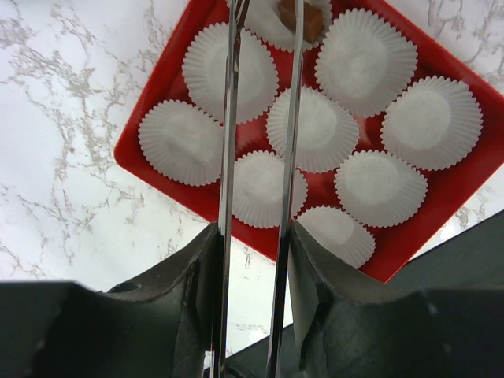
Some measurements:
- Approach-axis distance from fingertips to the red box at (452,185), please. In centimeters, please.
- 8.3 cm
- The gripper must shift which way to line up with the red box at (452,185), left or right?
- Right
